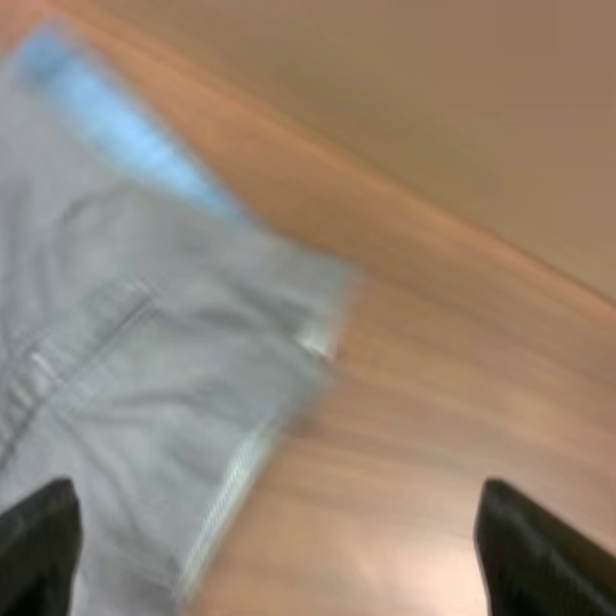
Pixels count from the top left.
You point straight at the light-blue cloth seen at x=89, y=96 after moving 11.1 cm to the left and 4.2 cm up.
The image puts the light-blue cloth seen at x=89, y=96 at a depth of 31.5 cm.
